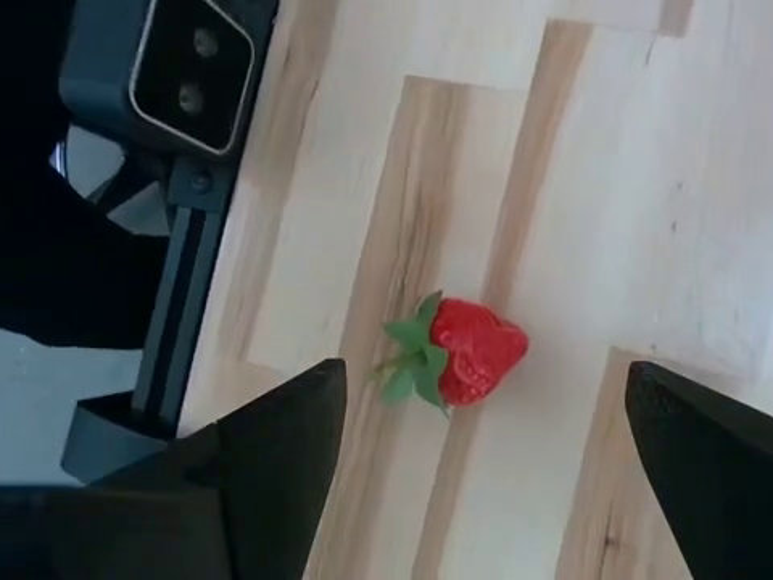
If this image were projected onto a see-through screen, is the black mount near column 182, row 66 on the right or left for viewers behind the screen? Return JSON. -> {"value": "right"}
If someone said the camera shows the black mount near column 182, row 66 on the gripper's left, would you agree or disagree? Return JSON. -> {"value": "agree"}
